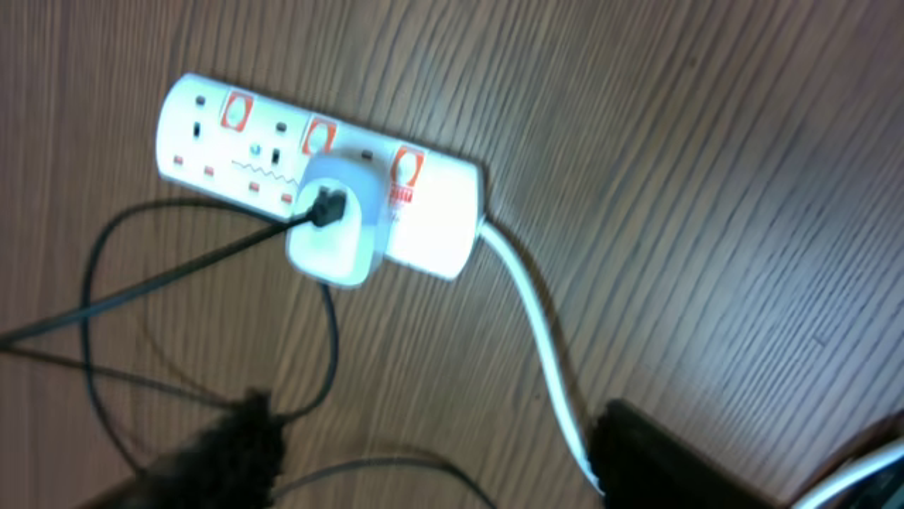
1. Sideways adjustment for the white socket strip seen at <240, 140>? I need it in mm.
left by 125 millimeters
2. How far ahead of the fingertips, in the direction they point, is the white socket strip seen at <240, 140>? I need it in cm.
about 20.3 centimeters
